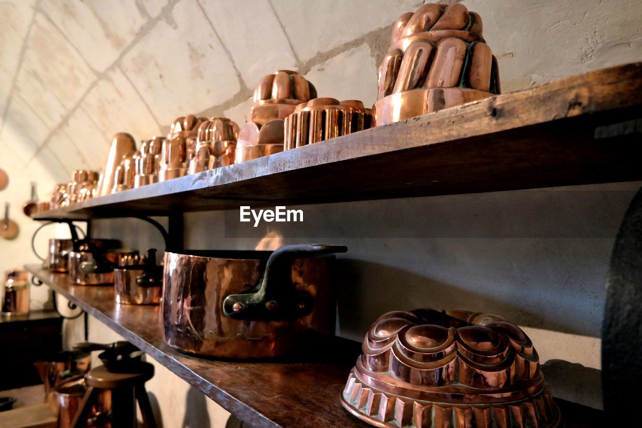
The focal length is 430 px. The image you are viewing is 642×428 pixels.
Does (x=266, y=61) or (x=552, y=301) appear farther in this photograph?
(x=266, y=61)

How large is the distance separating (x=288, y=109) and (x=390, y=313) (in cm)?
35

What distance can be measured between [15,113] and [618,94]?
12.4 ft

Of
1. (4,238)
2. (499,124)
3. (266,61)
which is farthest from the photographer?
(4,238)

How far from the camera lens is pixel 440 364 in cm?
38

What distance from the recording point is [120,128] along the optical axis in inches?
75.4

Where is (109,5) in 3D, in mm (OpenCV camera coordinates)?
(-674, -663, 1353)

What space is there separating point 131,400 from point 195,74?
1.01m

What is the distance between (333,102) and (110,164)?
1.36 meters

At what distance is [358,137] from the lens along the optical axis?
38 centimetres

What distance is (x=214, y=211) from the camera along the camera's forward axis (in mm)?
1215

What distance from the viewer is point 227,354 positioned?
616 mm

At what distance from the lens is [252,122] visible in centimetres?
63

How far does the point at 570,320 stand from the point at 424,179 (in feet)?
0.79

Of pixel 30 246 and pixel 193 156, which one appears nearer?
pixel 193 156

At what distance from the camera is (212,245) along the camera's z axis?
1238 millimetres

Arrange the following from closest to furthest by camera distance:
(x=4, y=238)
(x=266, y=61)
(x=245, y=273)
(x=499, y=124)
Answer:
(x=499, y=124), (x=245, y=273), (x=266, y=61), (x=4, y=238)

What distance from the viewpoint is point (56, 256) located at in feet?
6.75

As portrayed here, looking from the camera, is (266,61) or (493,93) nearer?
(493,93)

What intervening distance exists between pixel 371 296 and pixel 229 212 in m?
0.55

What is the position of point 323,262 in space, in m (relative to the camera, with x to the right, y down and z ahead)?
(0.00, 0.07, 0.64)

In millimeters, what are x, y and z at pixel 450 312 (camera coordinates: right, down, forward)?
(156, 118, 513)

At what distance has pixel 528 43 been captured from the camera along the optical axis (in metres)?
0.55
